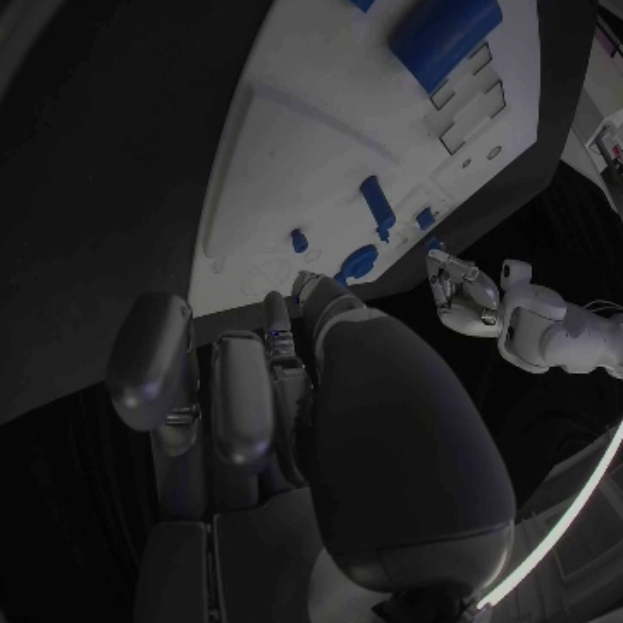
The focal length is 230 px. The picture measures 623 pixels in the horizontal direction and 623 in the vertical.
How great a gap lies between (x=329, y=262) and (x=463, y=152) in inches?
7.61

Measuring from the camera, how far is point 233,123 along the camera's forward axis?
104mm

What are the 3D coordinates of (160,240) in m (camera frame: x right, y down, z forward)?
(-0.109, -0.044, 0.148)

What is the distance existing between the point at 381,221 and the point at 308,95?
0.092 metres

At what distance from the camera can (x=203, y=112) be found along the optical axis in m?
0.100

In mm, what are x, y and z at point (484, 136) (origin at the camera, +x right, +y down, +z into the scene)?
(177, -157, 181)

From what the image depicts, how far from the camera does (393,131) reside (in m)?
0.158

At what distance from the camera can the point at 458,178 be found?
0.246m

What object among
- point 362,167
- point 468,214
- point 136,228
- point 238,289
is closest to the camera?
point 136,228

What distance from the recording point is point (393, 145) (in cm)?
17.2

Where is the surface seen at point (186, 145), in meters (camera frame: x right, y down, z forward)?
(-0.070, -0.075, 0.109)

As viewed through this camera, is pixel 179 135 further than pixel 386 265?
No

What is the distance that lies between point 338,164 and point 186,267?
138 millimetres

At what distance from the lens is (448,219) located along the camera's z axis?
1.199 ft

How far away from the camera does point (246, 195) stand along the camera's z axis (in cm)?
13.5

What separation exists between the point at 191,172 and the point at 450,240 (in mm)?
532

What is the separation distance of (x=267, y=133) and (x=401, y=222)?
23.9 centimetres

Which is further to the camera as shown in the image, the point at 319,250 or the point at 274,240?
the point at 319,250

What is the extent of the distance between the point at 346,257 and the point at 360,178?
5.77 inches

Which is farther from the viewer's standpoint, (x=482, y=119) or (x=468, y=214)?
(x=468, y=214)

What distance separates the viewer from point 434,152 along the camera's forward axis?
194 millimetres

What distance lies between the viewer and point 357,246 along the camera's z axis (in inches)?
11.82

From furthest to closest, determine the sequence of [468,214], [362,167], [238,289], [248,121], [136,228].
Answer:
1. [468,214]
2. [238,289]
3. [362,167]
4. [136,228]
5. [248,121]
